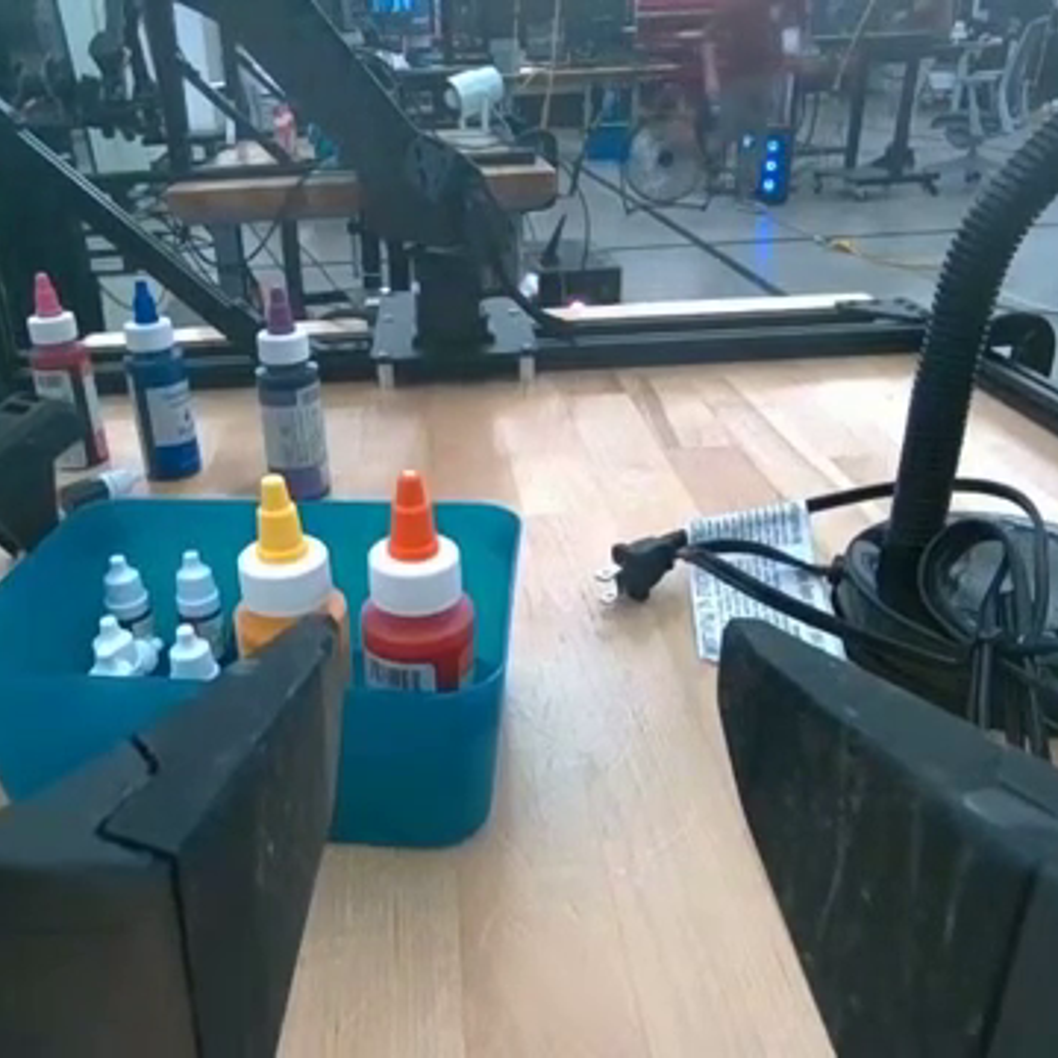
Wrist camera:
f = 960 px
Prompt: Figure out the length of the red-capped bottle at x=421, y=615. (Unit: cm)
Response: That's around 6.2 cm.

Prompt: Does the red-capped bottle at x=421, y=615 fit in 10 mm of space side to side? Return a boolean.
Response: False

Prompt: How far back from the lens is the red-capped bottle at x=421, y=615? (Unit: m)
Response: It's 0.271 m away.

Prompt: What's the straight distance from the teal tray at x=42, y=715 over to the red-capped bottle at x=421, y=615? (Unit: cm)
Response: Best guess: 11.9 cm.

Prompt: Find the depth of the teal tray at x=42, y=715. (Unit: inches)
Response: I'd say 11.2 in.

